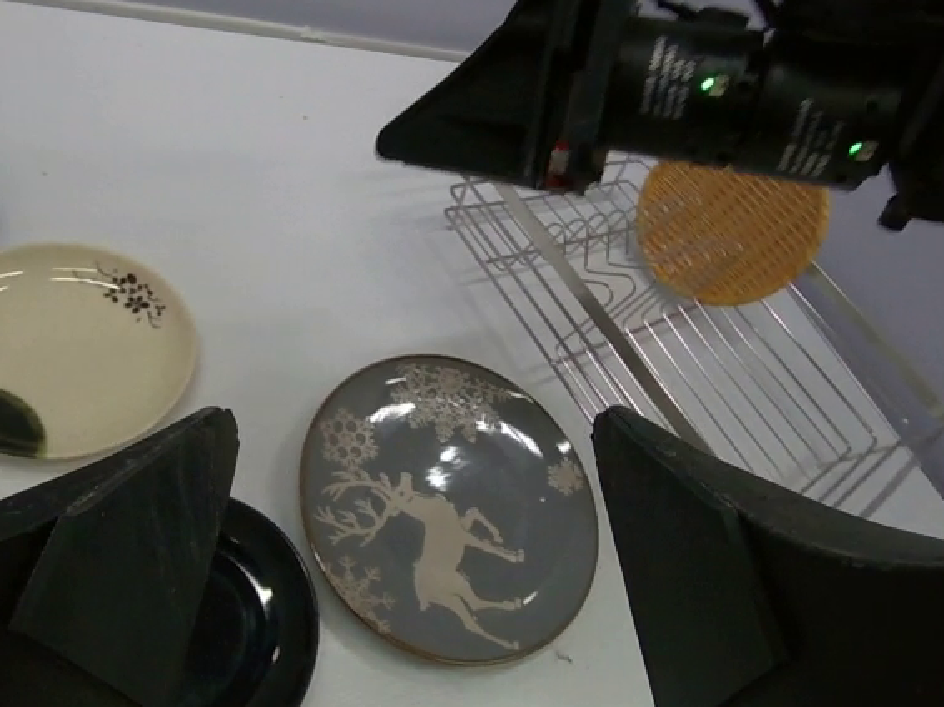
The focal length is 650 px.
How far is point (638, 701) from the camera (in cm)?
42.0
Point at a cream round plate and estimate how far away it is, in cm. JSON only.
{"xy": [49, 351], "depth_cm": 38.7}
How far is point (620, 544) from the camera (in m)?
0.135
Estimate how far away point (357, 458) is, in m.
0.422
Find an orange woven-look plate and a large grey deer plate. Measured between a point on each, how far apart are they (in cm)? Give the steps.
Orange woven-look plate: pixel (726, 237), depth ≈ 63.7 cm
Large grey deer plate: pixel (445, 493), depth ≈ 44.0 cm
Gap in the image plane ≈ 34.6 cm
Depth gap = 63.7 - 44.0 = 19.7 cm
Total distance = sqrt(gap in the image plane^2 + depth gap^2) = sqrt(34.6^2 + 19.7^2) = 39.8 cm
